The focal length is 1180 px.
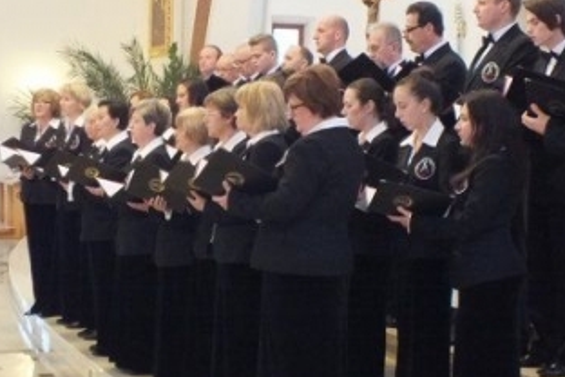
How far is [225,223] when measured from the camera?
4772mm

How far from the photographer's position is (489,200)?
4225 millimetres

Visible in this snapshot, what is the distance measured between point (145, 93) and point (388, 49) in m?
2.03

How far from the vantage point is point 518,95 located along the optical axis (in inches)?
179

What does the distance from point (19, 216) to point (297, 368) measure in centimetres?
1098

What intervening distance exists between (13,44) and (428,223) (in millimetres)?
12930

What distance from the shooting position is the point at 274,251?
430 centimetres

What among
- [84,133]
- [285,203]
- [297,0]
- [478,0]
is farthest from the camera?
[297,0]

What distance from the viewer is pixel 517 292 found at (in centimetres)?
433

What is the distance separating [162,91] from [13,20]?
4552 mm

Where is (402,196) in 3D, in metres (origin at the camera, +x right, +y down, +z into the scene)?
(0.42, 0.03, 4.20)

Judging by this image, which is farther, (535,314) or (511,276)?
(535,314)

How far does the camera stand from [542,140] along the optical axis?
15.7ft

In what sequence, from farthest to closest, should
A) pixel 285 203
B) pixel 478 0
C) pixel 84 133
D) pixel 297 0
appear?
1. pixel 297 0
2. pixel 84 133
3. pixel 478 0
4. pixel 285 203

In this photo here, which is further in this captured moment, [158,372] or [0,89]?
[0,89]

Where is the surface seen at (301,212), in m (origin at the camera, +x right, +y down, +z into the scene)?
(0.07, 0.09, 4.22)

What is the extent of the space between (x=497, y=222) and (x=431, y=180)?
1.16 ft

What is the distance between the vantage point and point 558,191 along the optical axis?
4.83 m

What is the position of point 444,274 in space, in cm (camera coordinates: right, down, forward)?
(61, 33, 459)

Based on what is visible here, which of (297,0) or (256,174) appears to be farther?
(297,0)

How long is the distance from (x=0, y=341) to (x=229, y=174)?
3.84m

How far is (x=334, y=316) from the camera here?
4310 mm

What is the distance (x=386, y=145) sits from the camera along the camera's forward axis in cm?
497
